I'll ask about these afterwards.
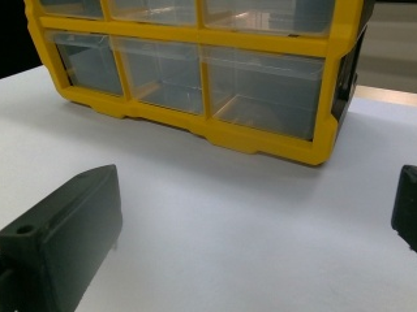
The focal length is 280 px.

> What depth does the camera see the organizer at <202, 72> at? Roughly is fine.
0.28 meters
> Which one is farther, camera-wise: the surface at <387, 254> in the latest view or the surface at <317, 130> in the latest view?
The surface at <317, 130> in the latest view
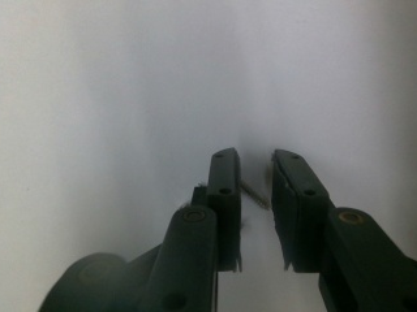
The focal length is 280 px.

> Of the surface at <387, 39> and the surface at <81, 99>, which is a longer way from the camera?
The surface at <81, 99>
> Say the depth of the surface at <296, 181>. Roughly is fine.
0.07 meters
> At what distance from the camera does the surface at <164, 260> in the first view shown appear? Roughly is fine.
0.20 meters
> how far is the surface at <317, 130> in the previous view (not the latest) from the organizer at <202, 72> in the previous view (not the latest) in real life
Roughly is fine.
0.13 meters
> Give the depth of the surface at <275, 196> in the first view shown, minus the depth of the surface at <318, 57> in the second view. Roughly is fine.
0.14 meters
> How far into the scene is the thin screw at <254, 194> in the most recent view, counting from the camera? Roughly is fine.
0.11 meters
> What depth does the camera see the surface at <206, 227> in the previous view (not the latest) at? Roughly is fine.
0.22 meters
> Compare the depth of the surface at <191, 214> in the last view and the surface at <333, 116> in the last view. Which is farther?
The surface at <333, 116> in the last view
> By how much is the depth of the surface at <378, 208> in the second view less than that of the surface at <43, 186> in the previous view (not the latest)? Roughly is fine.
0.17 meters
